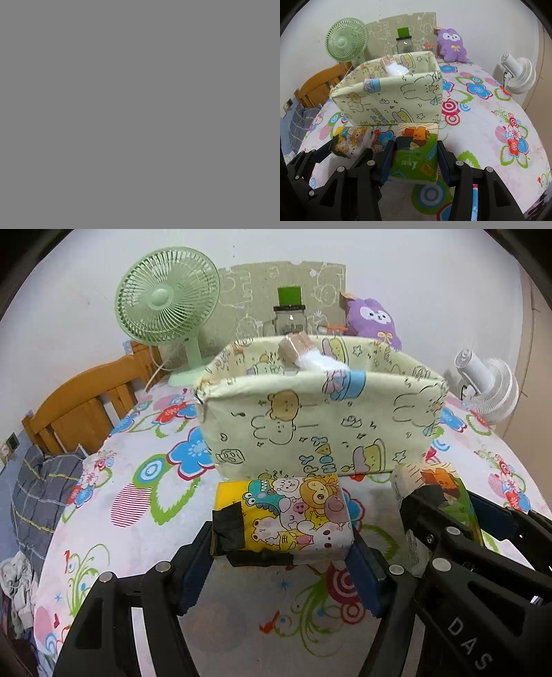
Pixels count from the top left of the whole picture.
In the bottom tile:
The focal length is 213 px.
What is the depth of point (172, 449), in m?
0.243
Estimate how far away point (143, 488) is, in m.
0.198
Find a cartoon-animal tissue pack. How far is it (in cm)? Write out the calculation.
Pixel: (283, 516)
Opposite edges: (211, 527), (349, 517)
Apparent size = √((349 − 211)² + (527 − 517)²) = 138 px
True size ≈ 7.2 cm
Distance = focal length × true size ÷ apparent size = 213 × 7.2 ÷ 138 = 11.1 cm
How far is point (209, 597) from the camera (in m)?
0.121
